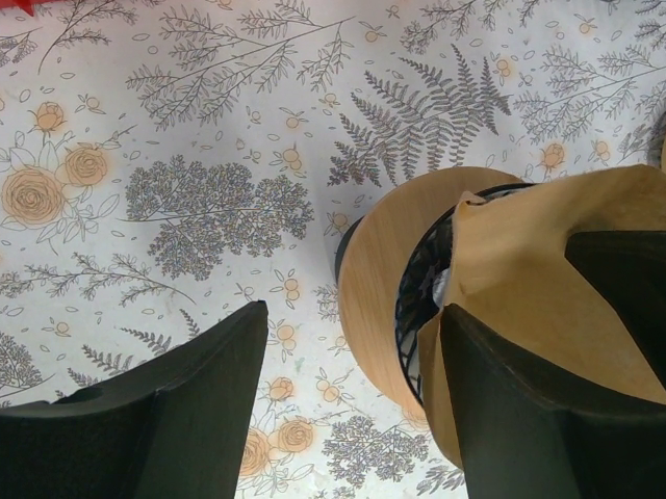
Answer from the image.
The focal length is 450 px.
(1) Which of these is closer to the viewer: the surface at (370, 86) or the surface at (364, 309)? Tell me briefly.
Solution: Closer: the surface at (364, 309)
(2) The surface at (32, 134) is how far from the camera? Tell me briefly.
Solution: Estimated at 31.6 centimetres.
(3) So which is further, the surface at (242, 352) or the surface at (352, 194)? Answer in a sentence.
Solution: The surface at (352, 194) is further.
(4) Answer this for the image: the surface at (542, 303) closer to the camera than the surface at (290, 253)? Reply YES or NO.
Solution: YES
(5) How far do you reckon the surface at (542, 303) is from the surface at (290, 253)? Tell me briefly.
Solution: Looks like 21.5 centimetres.
